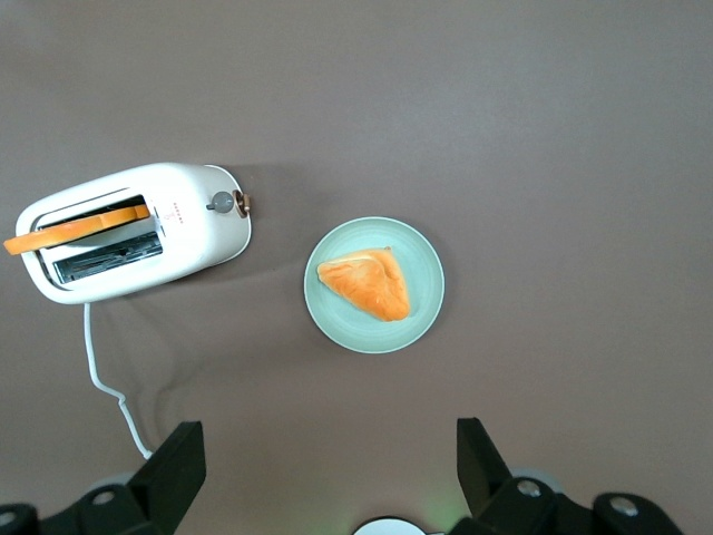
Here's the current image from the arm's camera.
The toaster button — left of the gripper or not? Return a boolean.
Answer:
true
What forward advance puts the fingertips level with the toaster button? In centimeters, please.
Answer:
33.9 centimeters
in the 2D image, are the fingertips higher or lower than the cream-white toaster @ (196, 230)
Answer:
lower
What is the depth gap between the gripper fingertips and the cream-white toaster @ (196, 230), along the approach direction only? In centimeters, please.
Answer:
32.0 centimeters
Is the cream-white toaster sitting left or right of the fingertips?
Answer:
left
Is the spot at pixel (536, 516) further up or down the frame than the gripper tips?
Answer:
down
